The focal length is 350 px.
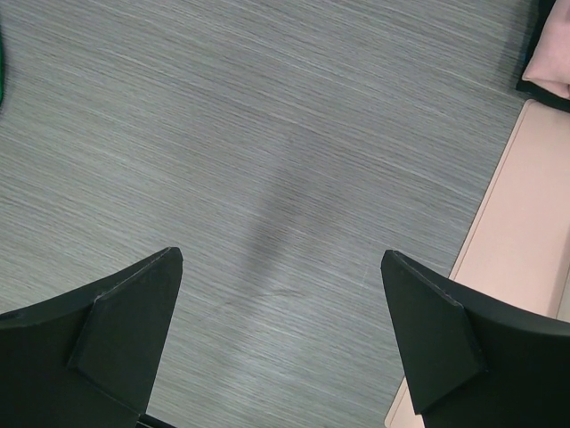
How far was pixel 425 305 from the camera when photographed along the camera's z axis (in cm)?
10.3

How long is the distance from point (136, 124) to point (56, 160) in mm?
79

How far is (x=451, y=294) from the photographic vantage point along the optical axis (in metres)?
0.093

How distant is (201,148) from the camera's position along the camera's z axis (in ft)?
0.983

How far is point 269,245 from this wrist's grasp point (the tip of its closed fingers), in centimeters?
15.0

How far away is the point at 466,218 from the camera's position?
29.3cm

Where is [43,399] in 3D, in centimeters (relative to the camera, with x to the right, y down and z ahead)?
(-4.8, 3.7, 6.8)

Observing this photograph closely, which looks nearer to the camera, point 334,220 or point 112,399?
point 112,399

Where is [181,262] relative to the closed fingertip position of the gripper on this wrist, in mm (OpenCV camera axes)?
(-42, 3, 0)

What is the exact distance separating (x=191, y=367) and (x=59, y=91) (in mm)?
268

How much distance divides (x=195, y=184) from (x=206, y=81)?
0.088 metres

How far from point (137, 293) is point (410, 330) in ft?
0.290

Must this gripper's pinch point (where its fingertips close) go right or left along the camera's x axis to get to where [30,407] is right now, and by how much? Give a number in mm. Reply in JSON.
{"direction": "left", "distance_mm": 46}

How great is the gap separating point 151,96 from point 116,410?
10.52 inches

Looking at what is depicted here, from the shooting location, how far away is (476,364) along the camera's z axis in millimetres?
76

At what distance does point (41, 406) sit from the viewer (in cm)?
6.9

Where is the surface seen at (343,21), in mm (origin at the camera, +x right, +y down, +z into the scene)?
(48, -163, 294)

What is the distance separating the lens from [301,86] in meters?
0.296

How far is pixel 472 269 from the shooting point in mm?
292

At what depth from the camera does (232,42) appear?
0.976 ft

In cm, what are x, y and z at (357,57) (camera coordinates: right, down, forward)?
(6.0, -13.2, 29.4)

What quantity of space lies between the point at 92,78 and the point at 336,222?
24.6 cm

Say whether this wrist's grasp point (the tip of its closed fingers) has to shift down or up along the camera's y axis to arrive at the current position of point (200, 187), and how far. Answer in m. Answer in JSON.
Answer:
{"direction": "up", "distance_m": 0.040}

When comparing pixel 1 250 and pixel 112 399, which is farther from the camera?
pixel 1 250
